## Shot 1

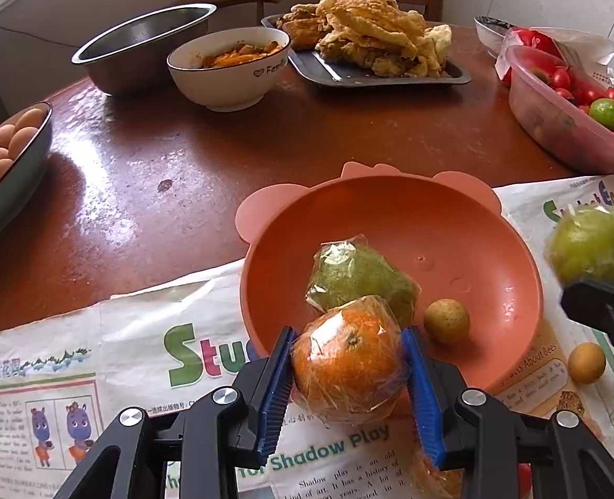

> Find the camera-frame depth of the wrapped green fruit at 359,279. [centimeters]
13cm, roughly.
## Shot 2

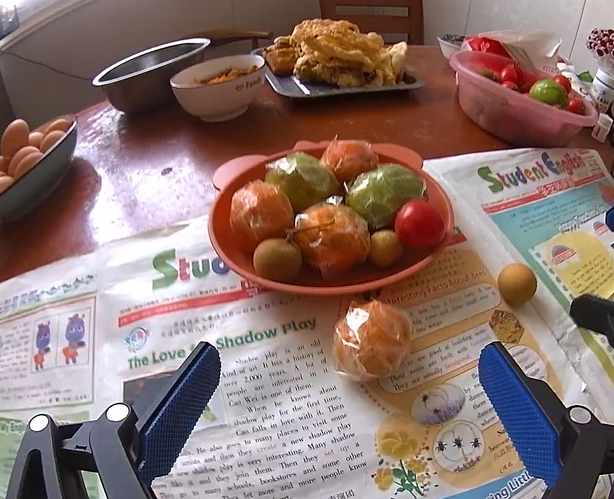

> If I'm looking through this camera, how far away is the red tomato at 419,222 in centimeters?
Its depth is about 17cm.
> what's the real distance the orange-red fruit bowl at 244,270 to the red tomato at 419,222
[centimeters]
Straight line: 10cm.
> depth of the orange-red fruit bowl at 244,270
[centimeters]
Somewhere near 17cm.
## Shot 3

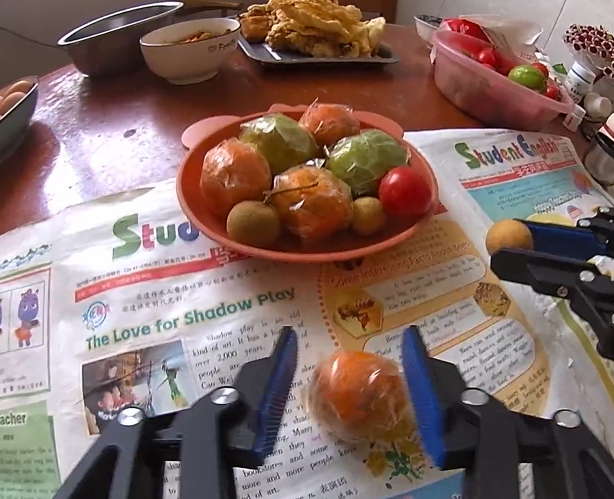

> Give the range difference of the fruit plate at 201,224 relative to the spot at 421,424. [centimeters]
I'd say 7cm.
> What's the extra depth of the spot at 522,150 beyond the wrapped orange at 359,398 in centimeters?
The spot at 522,150 is 17cm farther back.
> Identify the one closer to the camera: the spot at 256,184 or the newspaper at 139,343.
The closer one is the newspaper at 139,343.
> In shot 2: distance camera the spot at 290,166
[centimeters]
It's about 20cm away.
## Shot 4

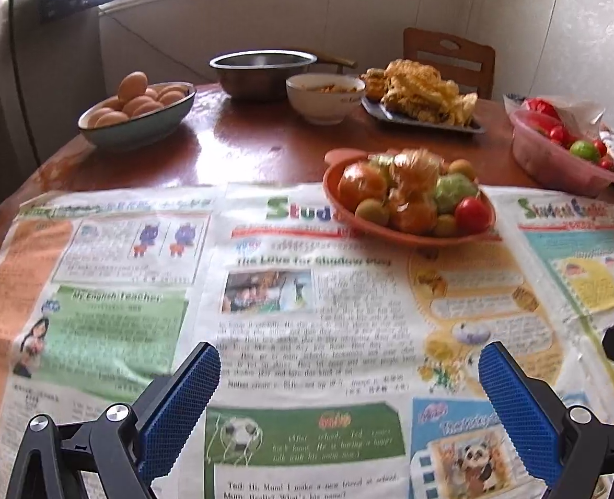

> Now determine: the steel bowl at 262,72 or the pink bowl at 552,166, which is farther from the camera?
The steel bowl is more distant.
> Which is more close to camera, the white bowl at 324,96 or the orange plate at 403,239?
Closer: the orange plate
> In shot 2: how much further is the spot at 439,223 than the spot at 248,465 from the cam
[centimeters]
Just about 5cm.
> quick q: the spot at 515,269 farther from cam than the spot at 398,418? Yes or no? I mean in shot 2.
yes
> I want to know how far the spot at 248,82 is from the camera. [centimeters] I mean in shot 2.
The depth is 31cm.
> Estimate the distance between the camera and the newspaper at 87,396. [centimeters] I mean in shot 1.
13cm.
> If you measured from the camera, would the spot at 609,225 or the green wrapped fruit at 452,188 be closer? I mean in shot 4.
Pretty sure it's the green wrapped fruit at 452,188.
